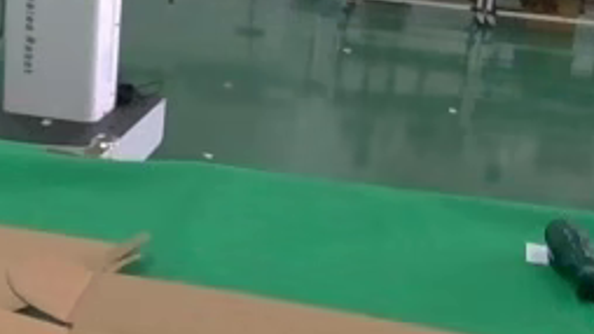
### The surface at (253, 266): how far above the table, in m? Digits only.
0.000

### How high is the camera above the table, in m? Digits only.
0.285

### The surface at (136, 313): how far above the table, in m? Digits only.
0.061

